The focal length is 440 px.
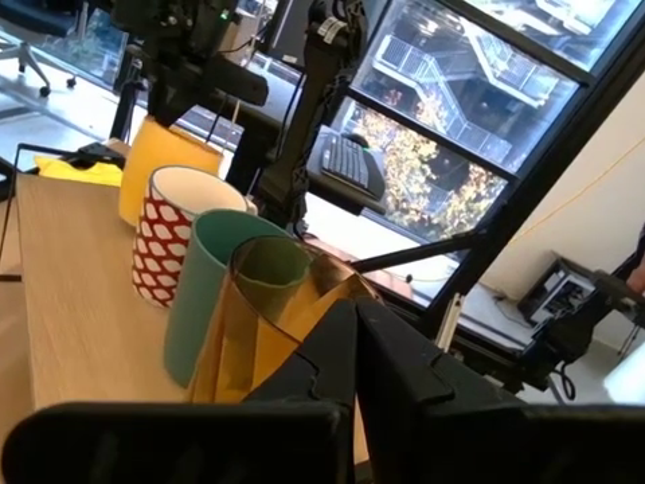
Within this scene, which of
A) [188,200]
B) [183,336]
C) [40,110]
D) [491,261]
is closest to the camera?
[183,336]

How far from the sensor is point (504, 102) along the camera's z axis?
319.4cm

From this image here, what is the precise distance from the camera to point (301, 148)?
71.2cm

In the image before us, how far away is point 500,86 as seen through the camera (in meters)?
3.157

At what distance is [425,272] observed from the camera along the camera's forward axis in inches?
39.03

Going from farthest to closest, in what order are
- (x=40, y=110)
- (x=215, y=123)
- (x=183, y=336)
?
1. (x=40, y=110)
2. (x=215, y=123)
3. (x=183, y=336)

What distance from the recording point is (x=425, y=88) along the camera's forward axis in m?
3.210

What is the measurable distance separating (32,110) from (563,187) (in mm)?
3530

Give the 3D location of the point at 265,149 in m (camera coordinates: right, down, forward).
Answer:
(-0.153, -0.244, 1.153)

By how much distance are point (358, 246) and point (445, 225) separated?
2.617 meters

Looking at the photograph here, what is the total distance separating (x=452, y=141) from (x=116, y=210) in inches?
125.46

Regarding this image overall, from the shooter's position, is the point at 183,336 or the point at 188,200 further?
the point at 188,200

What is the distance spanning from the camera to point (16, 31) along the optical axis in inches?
111.36

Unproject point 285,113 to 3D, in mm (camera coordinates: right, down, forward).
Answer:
(-100, -342, 1163)

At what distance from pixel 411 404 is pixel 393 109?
3.408 metres

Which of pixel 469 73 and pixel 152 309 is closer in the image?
pixel 152 309

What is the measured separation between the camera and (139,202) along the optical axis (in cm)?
43.5

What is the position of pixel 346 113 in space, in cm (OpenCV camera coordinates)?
(17.6, -97.7, 333.5)

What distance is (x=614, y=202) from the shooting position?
2.991m

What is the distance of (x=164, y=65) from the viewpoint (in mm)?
425

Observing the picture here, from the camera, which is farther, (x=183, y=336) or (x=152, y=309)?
(x=152, y=309)

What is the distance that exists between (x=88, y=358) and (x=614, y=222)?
352.5cm

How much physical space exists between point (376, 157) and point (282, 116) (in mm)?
484
